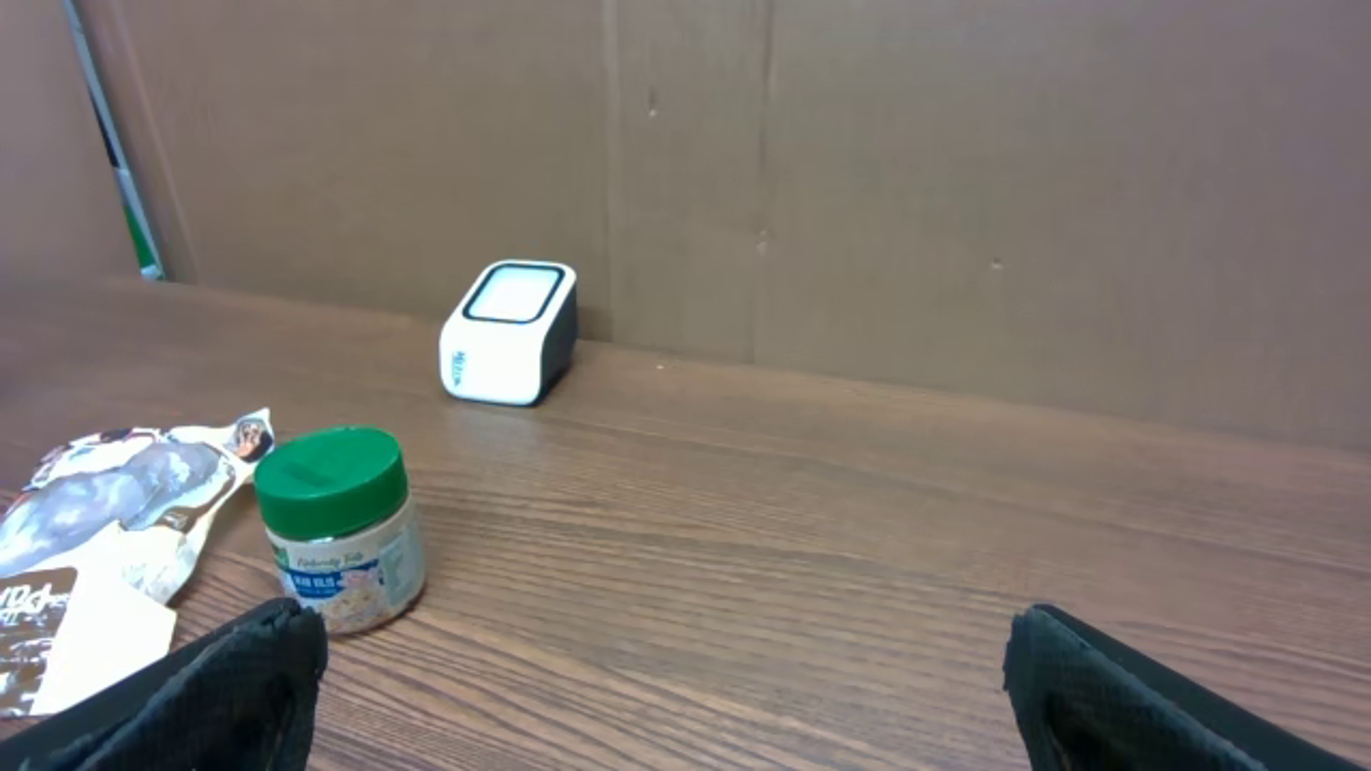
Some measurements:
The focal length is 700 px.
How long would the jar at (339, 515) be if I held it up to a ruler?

I'd guess 3.9 inches.

